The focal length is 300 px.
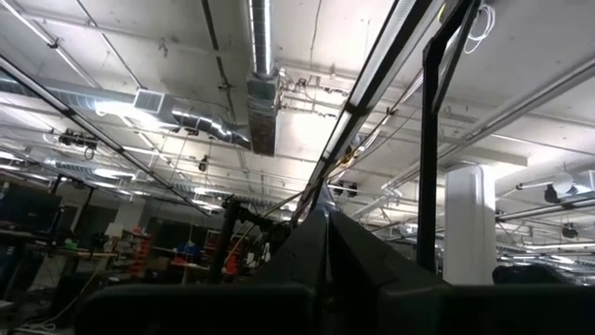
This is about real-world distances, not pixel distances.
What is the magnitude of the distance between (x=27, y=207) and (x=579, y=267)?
7983 mm

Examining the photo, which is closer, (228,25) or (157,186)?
(228,25)

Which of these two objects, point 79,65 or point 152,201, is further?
point 152,201

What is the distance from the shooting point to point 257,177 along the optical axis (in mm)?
5428

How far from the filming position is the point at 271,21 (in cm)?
201.7

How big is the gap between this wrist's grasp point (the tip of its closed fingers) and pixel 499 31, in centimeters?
259.6

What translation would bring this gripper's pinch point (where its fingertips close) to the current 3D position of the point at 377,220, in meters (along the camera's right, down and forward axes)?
(1.387, 0.876, 5.302)

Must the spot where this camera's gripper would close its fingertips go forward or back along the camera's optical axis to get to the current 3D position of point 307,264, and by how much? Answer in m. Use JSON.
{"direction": "back", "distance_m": 0.043}

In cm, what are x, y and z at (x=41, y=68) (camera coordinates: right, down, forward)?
(-285.3, -112.2, 328.4)

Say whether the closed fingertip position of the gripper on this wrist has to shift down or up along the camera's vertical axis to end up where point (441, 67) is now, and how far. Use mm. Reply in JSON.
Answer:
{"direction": "up", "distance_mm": 326}

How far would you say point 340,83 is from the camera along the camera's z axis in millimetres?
2782

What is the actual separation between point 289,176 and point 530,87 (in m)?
3.43

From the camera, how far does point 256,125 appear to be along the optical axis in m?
3.23

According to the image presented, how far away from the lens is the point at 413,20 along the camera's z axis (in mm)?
1465

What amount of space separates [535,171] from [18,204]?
594.9 centimetres

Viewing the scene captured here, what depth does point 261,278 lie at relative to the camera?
6.0 centimetres

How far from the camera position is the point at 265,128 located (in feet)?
10.69

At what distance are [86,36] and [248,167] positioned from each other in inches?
111.07

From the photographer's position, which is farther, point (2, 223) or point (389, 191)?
point (389, 191)

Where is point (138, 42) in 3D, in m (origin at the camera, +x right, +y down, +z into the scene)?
(-1.495, -1.179, 2.752)

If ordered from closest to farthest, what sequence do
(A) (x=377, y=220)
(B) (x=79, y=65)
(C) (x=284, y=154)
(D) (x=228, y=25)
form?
(D) (x=228, y=25) < (B) (x=79, y=65) < (C) (x=284, y=154) < (A) (x=377, y=220)

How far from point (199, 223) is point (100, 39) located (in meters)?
3.20

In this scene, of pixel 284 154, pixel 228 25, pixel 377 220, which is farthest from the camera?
pixel 377 220

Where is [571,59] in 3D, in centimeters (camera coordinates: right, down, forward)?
(196.9, -80.7, 216.6)

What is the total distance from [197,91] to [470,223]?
3.35 metres

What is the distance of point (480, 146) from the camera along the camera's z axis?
11.334 ft

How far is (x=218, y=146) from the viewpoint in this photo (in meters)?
4.61
